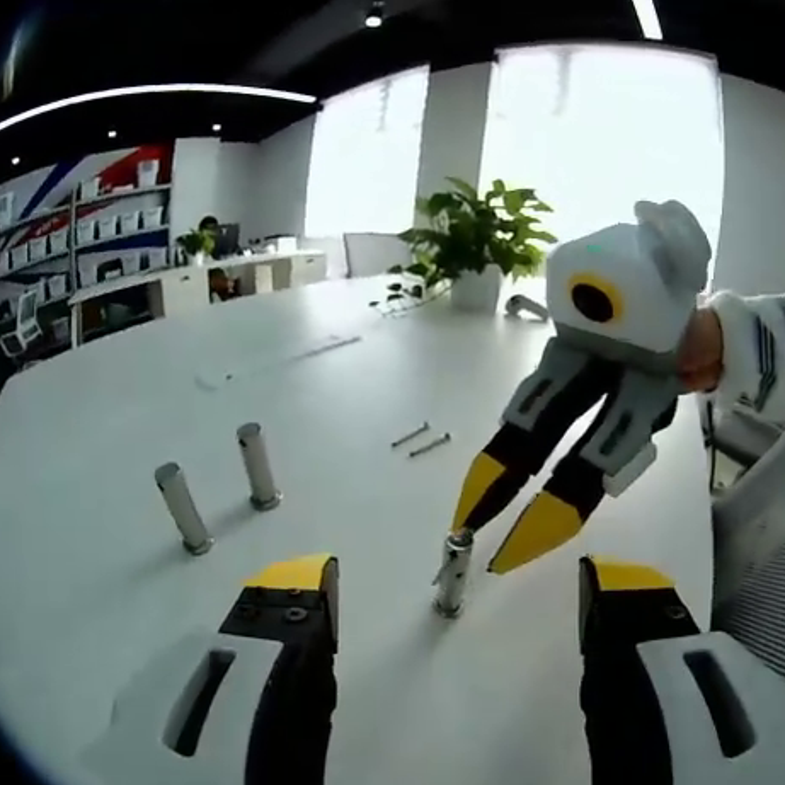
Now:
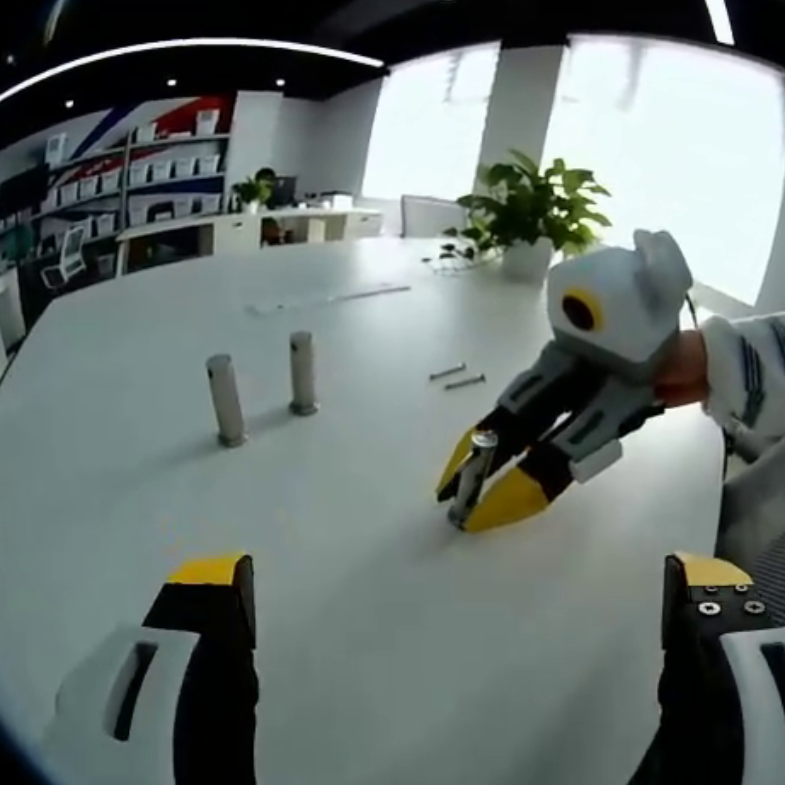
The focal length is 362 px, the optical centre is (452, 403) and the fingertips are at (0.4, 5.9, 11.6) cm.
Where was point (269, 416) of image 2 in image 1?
[233, 511]
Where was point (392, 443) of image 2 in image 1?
[363, 530]
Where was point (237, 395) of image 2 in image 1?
[193, 503]
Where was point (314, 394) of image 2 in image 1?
[273, 485]
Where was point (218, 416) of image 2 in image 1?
[178, 524]
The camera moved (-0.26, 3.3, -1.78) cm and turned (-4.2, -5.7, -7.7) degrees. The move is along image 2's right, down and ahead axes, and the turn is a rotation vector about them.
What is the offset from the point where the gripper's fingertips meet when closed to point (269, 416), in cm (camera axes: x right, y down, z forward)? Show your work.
Same point in image 1: (233, 511)
Lens distortion: too large to triangulate
Depth ≈ 26.6 cm
Right of the camera ≈ -14.7 cm
Down from the camera ≈ 1.0 cm
From the fingertips = (right, down, depth) - fingertips = (-14.7, 1.0, 26.6) - (0.4, 5.9, 11.6) = (-15.1, -4.9, 15.0) cm
Would closing now pinch that exact spot? no
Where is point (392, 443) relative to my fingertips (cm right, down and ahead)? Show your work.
Same point in image 1: (363, 530)
Lens distortion: too large to triangulate
Depth ≈ 26.7 cm
Right of the camera = (x - centre x) · depth / focal length = (392 - 452) · 26.7 / 362 = -4.4 cm
Down from the camera = (y - centre y) · depth / focal length = (443 - 403) · 26.7 / 362 = 3.0 cm
From the fingertips = (right, down, depth) - fingertips = (-4.4, 3.0, 26.7) - (0.4, 5.9, 11.6) = (-4.8, -2.9, 15.1) cm
Would closing now pinch that exact spot? no
